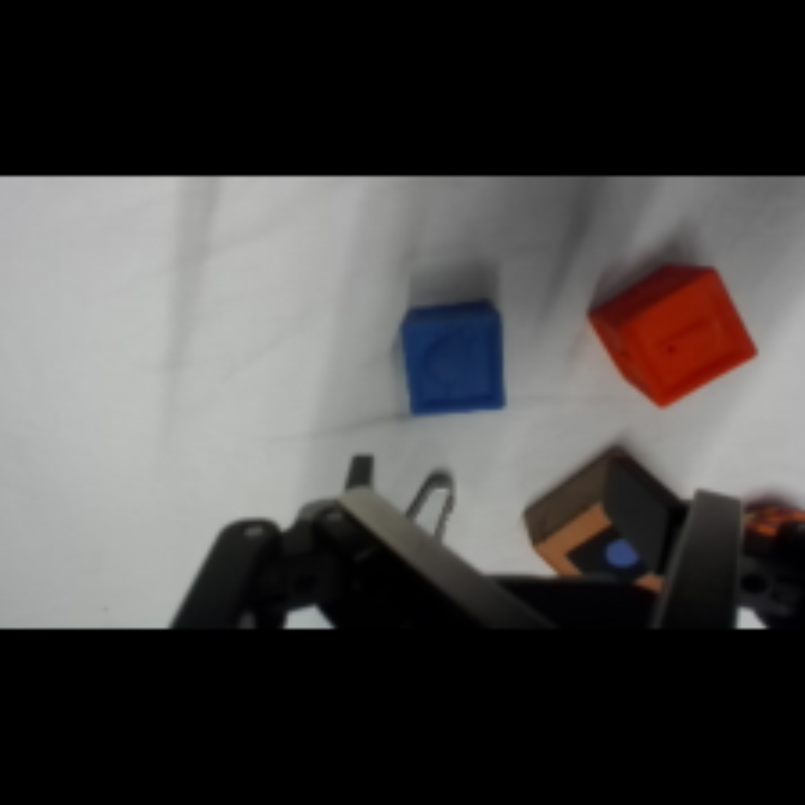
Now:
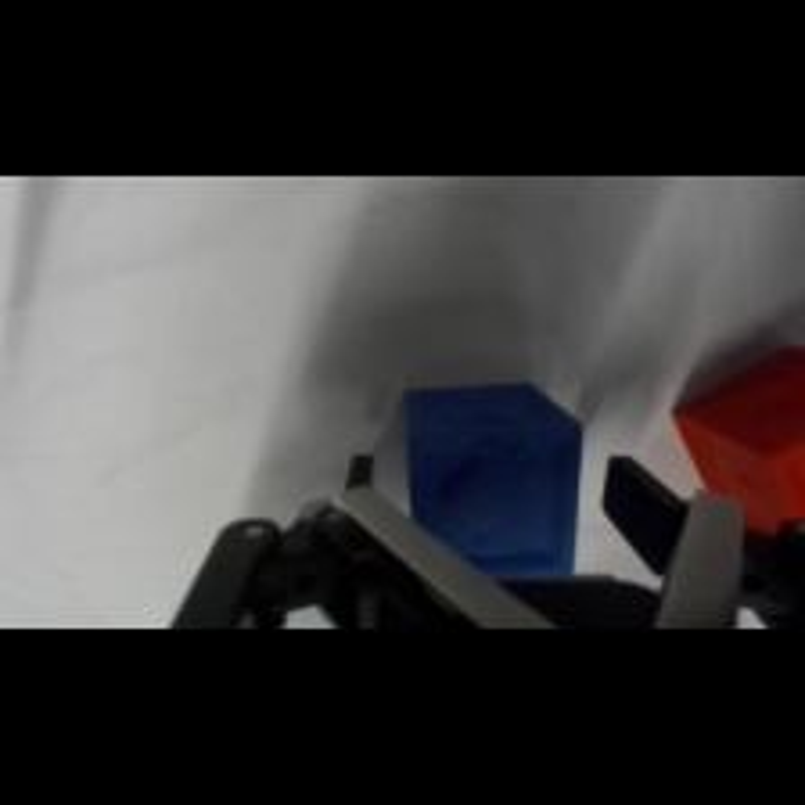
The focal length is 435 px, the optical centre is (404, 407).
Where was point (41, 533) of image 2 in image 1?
[195, 413]
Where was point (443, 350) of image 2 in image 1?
[431, 281]
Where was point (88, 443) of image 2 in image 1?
[220, 354]
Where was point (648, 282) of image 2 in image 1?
[562, 226]
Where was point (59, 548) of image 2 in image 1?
[206, 421]
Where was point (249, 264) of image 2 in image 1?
[309, 235]
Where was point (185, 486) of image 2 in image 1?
[277, 379]
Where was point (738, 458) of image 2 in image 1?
[613, 335]
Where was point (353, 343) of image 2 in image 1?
[374, 281]
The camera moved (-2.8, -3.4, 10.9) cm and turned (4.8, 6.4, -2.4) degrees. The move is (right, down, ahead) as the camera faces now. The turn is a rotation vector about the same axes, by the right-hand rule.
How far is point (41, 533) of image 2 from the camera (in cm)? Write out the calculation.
In image 1: (195, 413)
Lens distortion: small
Corrected for the turn = (195, 413) rotated by (-4.8, -6.4, 2.4) degrees = (130, 441)
Shift in y = 441 - 533 = -92 px
Pixels from centre = 441 - 407 = 34 px
Depth = (focal length * move down - pixels from centre * move ahead) / shift = (435 * (-3.4) - 34 * 10.9) / (-92) = (-1479 - 370.6) / (-92) = -1849.6 / (-92) = 20.1 cm
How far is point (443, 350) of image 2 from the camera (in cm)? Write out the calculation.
In image 1: (431, 281)
Lens distortion: small
Corrected for the turn = (431, 281) rotated by (-4.8, -6.4, 2.4) degrees = (387, 320)
Shift in x = 387 - 443 = -56 px
Pixels from centre = 387 - 404 = -17 px
Depth = (focal length * move right - pixels from centre * move ahead) / shift = (435 * (-2.8) - (-17) * 10.9) / (-56) = (-1218 - (-185.3)) / (-56) = -1032.7 / (-56) = 18.4 cm
